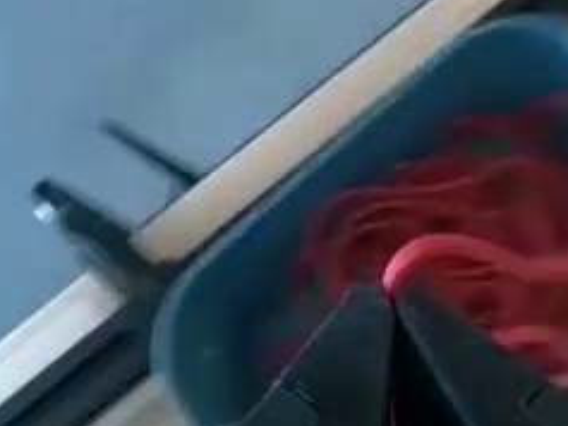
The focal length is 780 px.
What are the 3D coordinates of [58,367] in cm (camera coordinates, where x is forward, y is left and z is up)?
(26.4, 7.5, -5.1)

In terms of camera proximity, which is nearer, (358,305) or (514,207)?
(358,305)

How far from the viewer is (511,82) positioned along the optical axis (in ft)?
0.763

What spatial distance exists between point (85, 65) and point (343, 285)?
47.24 inches

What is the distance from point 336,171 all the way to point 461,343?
0.466 feet

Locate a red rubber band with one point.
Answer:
(408, 259)

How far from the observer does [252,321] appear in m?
0.236

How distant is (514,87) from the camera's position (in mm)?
234

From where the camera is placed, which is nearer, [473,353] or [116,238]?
[473,353]

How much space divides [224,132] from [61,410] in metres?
1.012

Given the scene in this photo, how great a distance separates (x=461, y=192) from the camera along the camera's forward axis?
233mm

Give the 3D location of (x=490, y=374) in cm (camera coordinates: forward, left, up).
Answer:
(7.6, -2.1, -1.6)

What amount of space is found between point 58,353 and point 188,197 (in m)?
0.069

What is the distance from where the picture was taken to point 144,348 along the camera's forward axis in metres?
0.262

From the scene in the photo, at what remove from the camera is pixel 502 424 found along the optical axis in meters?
0.066

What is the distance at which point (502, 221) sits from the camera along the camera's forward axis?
0.750ft

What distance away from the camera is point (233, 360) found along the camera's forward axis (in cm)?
23.2

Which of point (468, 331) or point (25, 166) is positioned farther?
point (25, 166)
